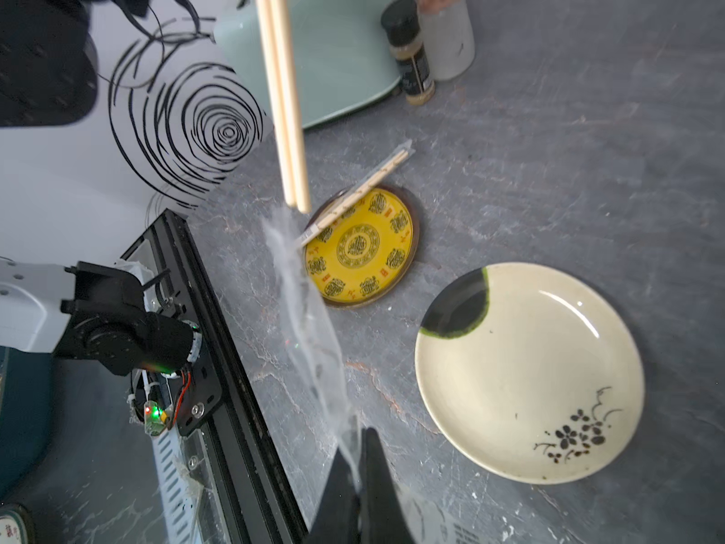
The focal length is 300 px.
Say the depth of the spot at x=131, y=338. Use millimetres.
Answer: 301 mm
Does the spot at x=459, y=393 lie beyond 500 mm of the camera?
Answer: nope
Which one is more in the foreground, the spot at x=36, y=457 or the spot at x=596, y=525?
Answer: the spot at x=596, y=525
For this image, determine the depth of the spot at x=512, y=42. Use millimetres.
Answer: 386 mm
